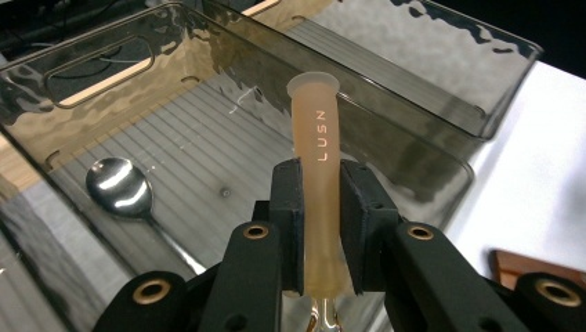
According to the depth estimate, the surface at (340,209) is 9.0 cm from the camera.
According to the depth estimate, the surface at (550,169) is 27.1 cm from the camera.
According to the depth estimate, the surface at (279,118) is 26.2 cm from the camera.
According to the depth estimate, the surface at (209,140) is 25.7 cm from the camera.
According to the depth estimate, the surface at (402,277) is 6.5 cm from the camera.
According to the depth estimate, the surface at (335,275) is 8.1 cm from the camera.
